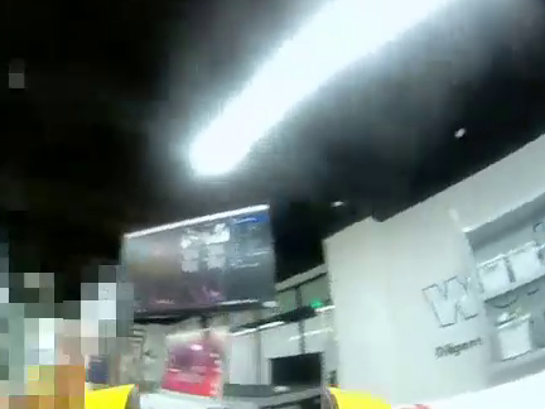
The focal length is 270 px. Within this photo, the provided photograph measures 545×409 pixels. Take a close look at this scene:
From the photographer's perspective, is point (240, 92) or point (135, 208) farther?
point (135, 208)

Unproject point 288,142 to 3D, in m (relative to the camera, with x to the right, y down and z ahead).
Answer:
(0.147, -0.550, 2.299)

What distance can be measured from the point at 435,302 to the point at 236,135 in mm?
2413

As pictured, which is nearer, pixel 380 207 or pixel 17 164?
pixel 17 164

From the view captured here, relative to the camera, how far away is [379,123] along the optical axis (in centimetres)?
211.2

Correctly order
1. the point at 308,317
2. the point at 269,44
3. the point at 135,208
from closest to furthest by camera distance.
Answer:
the point at 269,44, the point at 135,208, the point at 308,317

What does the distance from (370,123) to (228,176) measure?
140.0cm

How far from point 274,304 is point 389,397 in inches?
89.33

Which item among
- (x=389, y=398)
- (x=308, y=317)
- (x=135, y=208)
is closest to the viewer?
(x=389, y=398)

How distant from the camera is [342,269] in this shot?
3038mm

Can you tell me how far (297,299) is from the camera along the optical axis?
423.3cm

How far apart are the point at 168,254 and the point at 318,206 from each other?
7.452 ft

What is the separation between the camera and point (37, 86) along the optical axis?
1344 millimetres

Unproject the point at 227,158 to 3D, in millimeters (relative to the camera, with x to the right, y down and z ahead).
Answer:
(-332, -361, 2022)

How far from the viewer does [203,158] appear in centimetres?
201.0

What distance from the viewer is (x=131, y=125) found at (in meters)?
1.930

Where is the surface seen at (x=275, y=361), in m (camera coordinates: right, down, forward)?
(0.111, 2.387, 3.598)

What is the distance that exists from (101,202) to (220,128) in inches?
68.83

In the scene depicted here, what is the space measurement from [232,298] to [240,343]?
14.905 feet

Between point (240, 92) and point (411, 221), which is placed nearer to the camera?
point (240, 92)

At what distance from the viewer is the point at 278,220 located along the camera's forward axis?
3.169 m

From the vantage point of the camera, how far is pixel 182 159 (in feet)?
7.524

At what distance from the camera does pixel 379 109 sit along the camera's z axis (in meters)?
2.006
